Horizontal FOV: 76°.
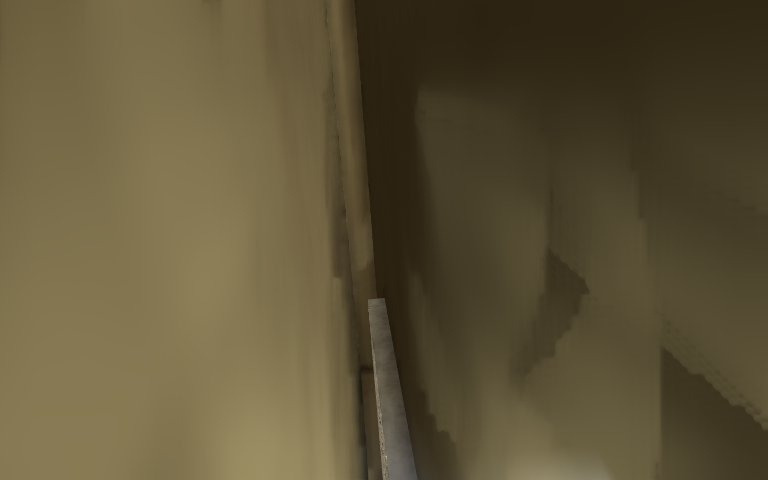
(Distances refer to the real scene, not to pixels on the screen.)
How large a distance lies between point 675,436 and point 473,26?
10.01 inches

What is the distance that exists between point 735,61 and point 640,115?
0.119 feet

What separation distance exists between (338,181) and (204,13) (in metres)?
1.361

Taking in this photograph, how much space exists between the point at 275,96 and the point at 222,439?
18.9 centimetres

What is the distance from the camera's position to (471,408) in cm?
41.9

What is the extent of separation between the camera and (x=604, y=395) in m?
0.180

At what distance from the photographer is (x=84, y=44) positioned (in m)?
0.068

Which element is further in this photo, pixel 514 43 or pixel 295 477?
pixel 514 43

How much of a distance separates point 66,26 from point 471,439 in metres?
0.435

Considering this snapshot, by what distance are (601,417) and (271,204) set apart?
0.156m

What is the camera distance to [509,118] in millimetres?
256

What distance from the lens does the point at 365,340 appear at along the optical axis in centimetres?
265.8

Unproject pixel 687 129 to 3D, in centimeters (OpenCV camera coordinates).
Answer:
(7.6, -2.8, 12.4)

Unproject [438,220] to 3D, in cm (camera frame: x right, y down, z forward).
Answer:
(5.5, -2.0, 49.9)

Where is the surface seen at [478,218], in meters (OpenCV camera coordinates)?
(0.065, -0.015, 0.338)

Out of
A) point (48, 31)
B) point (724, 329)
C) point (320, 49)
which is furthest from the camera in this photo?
point (320, 49)

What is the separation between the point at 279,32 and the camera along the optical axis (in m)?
0.302

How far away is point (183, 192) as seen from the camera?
0.339 ft

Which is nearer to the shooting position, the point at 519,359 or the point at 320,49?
the point at 519,359

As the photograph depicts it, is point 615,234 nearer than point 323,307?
Yes

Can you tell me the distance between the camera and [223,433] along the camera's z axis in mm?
116

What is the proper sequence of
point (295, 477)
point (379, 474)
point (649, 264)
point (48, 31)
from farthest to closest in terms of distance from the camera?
point (379, 474) > point (295, 477) > point (649, 264) > point (48, 31)

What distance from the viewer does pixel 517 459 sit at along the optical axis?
0.297 meters
